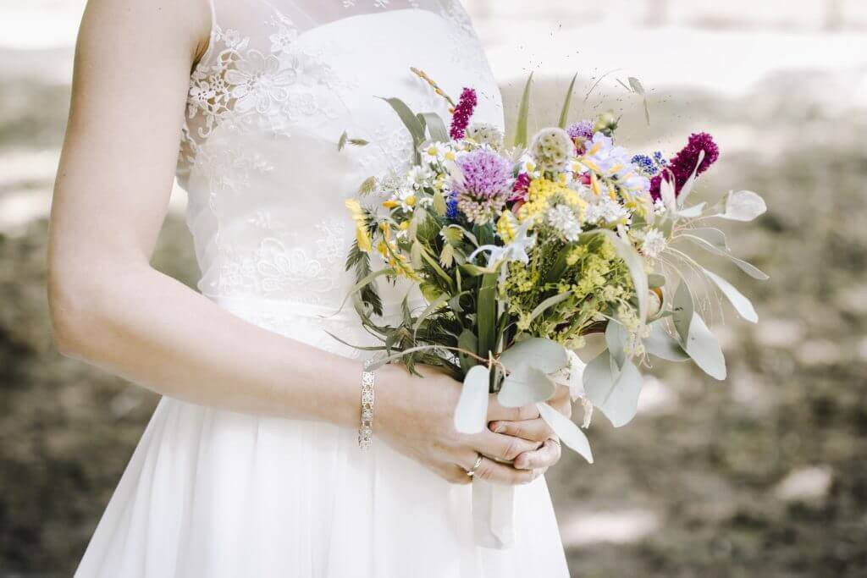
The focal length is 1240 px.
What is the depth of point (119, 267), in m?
0.83
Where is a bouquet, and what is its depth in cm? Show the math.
Position in the image: (541, 266)
Opposite edges: (350, 250), (766, 277)
Span in the image = √((766 − 350)² + (277 − 250)²) = 417 px
Real span ≈ 28.0 cm
Distance = focal length × real span ÷ span in the image = 1240 × 28.0 ÷ 417 = 83.3 cm
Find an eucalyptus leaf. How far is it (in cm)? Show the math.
Position in the image: (633, 268)
Opposite edges: (612, 230), (646, 318)
Span in the image = √((646 − 612)² + (318 − 230)²) = 94 px
Real span ≈ 5.8 cm
Distance = focal length × real span ÷ span in the image = 1240 × 5.8 ÷ 94 = 76.5 cm
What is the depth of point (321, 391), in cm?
86.7
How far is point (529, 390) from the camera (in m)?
0.81
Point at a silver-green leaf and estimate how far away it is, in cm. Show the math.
Position in the image: (613, 388)
Opposite edges: (598, 355), (628, 422)
Span in the image = √((628 − 598)² + (422 − 355)²) = 73 px
Real span ≈ 4.9 cm
Distance = focal length × real span ÷ span in the image = 1240 × 4.9 ÷ 73 = 83.2 cm
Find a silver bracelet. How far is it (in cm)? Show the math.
Position in the image: (367, 408)
Opposite edges: (365, 448), (368, 360)
Span in the image = √((368 − 365)² + (448 − 360)²) = 88 px
Real span ≈ 6.3 cm
Distance = focal length × real span ÷ span in the image = 1240 × 6.3 ÷ 88 = 88.8 cm
